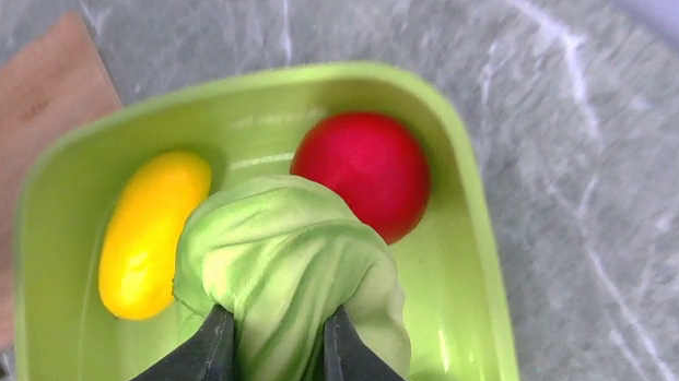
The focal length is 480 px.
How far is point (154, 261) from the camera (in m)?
0.303
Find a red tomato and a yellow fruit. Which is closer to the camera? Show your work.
Red tomato: at (359, 156), depth ~ 25.0 cm
Yellow fruit: at (165, 191), depth ~ 30.0 cm
Depths: 25.0 < 30.0
Closer to the camera: red tomato
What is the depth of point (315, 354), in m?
0.120
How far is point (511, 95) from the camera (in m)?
0.306
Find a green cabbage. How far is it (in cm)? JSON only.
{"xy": [281, 258], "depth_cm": 12.3}
